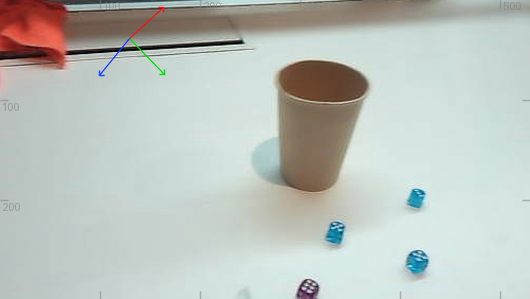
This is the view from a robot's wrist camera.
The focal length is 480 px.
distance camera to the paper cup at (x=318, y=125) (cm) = 36.2
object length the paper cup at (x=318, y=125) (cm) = 11.0
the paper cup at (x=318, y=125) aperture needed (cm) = 6.1
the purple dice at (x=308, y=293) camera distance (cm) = 30.9
